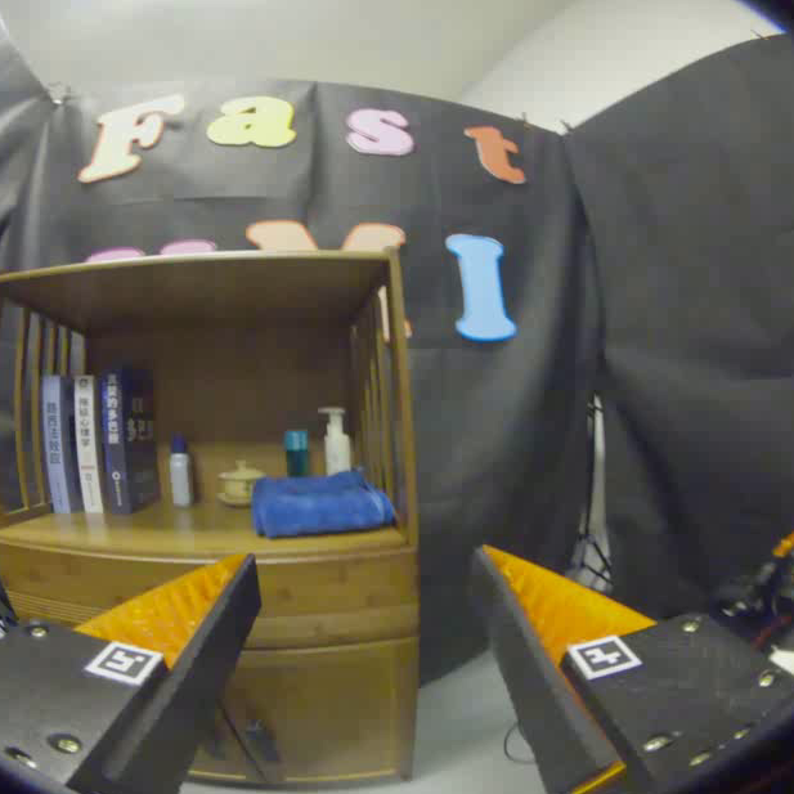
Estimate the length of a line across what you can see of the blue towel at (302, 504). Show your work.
Actual span: about 17.1 cm
Edges: (252, 509), (386, 497)
Apparent span = sqrt((386 - 252)^2 + (509 - 497)^2) = 135 px
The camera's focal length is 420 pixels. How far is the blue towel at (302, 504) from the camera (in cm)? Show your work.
Depth = focal length * actual span / apparent span = 420 * 17.1 / 135 = 53.2 cm
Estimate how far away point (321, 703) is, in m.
0.420
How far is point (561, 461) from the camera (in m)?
1.081
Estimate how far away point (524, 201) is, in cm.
107.9
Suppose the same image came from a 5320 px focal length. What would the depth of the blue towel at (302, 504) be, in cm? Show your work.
Depth = focal length * actual span / apparent span = 5320 * 17.1 / 135 = 673.9 cm
